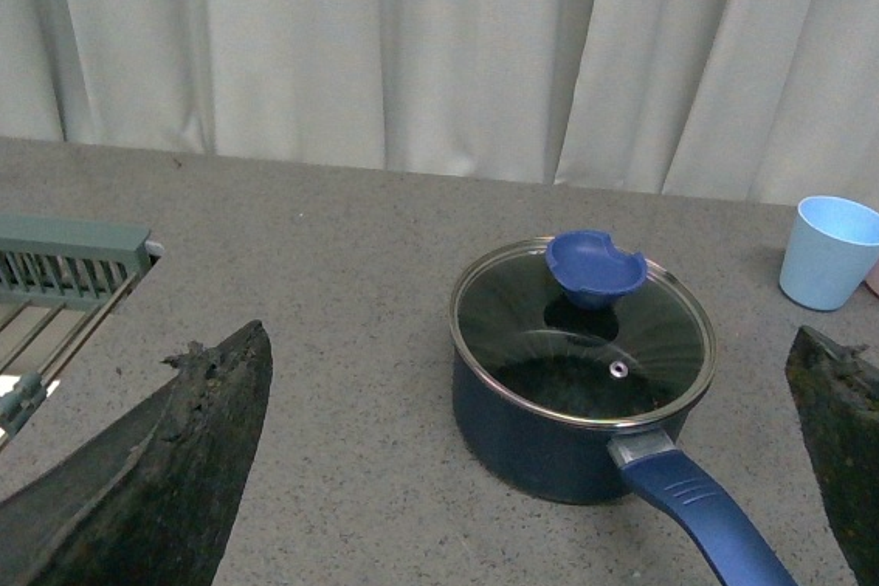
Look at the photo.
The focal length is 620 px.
Q: Estimate depth: the grey dish rack.
A: 0.611 m
Q: how long the cup in real life
A: 0.105 m
